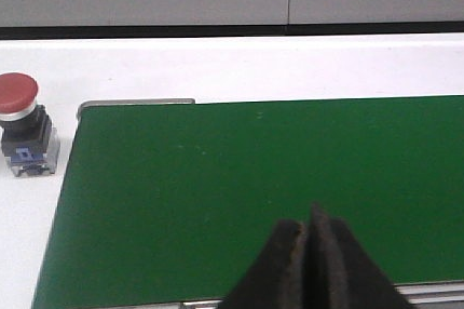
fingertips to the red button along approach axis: 10 in
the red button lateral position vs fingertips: 8 in to the left
